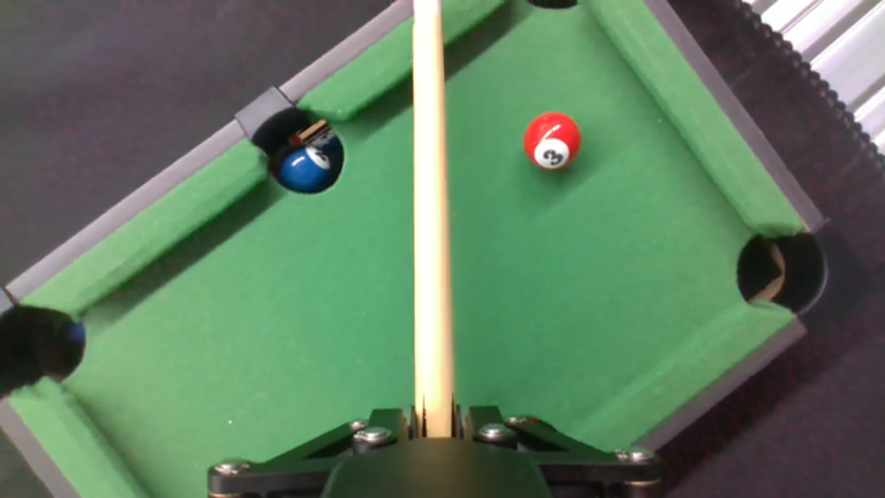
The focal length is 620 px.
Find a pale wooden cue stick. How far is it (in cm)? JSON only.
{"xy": [432, 208], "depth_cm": 19.2}
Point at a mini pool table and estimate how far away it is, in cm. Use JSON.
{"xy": [235, 318], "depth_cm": 29.1}
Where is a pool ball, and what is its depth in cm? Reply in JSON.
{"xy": [552, 140], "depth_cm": 27.4}
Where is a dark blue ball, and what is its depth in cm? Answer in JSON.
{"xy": [306, 162], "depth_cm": 29.7}
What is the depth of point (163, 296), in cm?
29.0
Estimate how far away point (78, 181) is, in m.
0.341
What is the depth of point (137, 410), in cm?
28.8
